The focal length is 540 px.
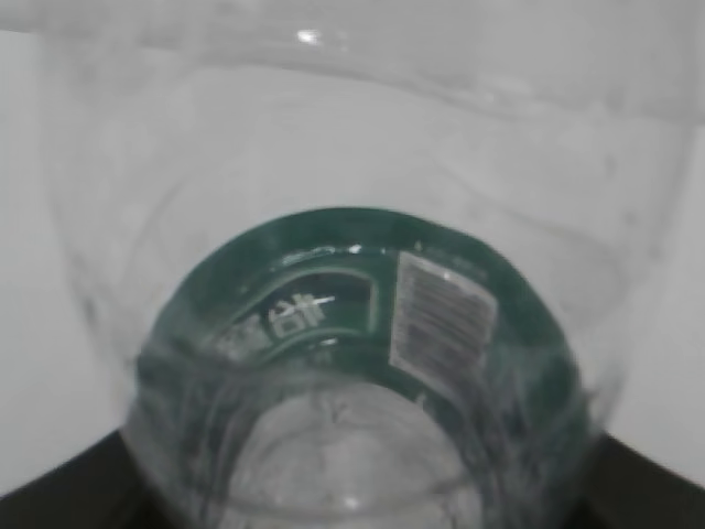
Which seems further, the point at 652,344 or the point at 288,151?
the point at 288,151

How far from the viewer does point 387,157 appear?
0.315 m

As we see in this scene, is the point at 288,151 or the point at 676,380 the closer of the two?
the point at 676,380

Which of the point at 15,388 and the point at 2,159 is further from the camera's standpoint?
the point at 2,159

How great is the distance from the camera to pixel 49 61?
13.72 inches

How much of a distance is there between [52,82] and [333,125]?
175mm

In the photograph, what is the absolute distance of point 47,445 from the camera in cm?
16.4

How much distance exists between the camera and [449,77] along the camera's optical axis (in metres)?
0.363

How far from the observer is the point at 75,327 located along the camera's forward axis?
19.9cm

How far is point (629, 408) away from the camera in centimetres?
18.9

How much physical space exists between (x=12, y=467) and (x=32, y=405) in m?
0.021

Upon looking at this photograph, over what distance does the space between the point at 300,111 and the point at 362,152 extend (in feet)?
0.169

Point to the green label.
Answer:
[353, 309]

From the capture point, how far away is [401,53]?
1.200 ft

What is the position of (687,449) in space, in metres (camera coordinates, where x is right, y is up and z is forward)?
(0.109, -0.067, 0.178)

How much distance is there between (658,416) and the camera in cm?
18.8

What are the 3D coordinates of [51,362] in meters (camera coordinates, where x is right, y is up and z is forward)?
(-0.104, -0.040, 0.187)

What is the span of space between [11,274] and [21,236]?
0.024 m
